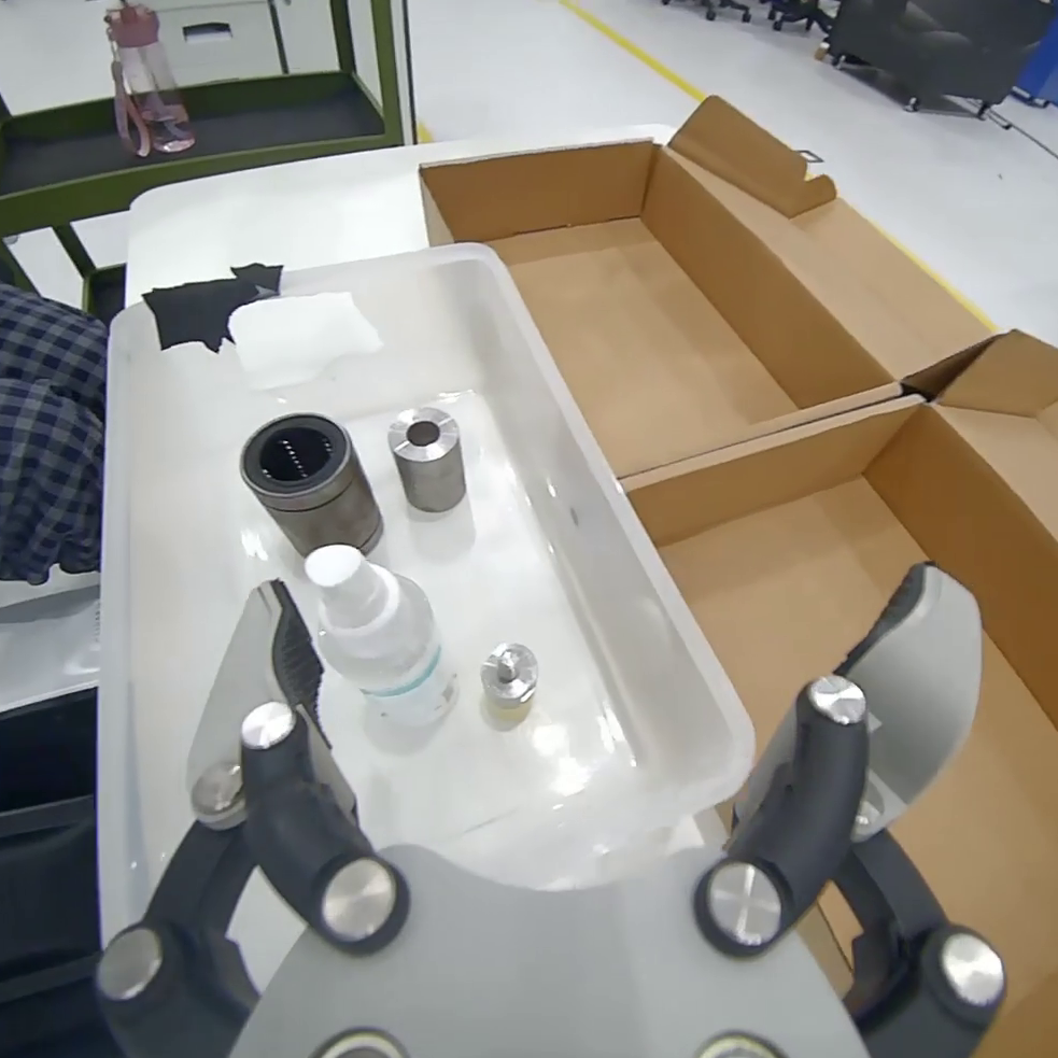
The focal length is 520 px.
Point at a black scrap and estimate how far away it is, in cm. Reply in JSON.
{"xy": [208, 309], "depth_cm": 25.4}
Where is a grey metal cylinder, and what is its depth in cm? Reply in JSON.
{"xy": [431, 457], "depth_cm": 27.2}
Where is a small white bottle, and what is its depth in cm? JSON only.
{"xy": [379, 633], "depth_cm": 16.5}
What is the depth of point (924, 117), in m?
2.717
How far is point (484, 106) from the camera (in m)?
2.001
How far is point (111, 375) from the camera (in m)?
0.224
